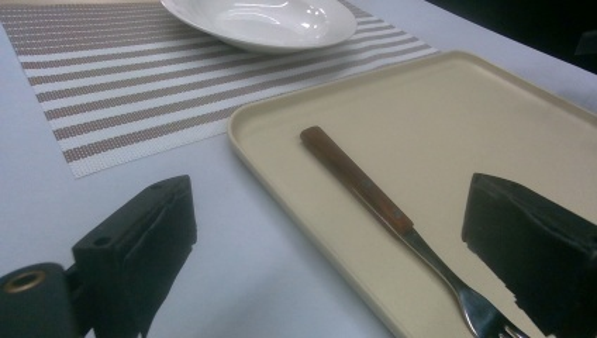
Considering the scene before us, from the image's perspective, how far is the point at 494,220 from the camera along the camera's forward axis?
0.079m

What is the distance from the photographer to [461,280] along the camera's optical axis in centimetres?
16.7

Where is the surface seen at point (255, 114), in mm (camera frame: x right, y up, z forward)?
(-33, 42, 236)

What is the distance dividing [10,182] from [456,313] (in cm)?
24.9

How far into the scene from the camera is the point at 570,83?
1.438 ft

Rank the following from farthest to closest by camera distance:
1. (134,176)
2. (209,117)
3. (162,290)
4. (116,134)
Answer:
(209,117) → (116,134) → (134,176) → (162,290)

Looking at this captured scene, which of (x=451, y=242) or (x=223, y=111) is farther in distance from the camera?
(x=223, y=111)

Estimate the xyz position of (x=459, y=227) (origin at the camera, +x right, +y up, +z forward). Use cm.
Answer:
(10.6, -3.8, 20.1)

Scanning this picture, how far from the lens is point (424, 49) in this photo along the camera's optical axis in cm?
42.4

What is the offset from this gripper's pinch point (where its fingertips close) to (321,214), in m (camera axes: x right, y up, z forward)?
(0.004, -0.020, 0.074)

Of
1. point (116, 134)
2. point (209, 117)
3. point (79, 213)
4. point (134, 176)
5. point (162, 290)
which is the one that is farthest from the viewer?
point (209, 117)

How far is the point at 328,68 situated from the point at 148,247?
299 millimetres

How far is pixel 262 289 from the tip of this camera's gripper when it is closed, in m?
0.070

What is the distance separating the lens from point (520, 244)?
0.235 ft

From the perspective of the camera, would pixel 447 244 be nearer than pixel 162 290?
No

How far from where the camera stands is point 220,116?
239mm

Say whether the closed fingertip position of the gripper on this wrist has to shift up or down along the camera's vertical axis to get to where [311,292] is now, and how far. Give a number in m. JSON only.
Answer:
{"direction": "down", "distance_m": 0.055}

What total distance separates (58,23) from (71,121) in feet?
0.518

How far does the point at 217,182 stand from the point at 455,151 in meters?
0.199

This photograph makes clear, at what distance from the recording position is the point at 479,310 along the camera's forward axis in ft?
0.513

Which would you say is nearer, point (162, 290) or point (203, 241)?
point (162, 290)

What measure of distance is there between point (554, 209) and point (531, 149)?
0.886ft

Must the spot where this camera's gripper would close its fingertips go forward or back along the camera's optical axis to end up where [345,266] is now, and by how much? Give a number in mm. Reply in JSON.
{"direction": "forward", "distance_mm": 41}

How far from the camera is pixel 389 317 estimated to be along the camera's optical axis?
0.460 ft

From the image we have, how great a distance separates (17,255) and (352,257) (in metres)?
0.164

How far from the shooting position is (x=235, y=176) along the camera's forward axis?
19.9 centimetres

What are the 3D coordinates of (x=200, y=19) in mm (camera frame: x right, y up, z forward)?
(-104, 159, 322)
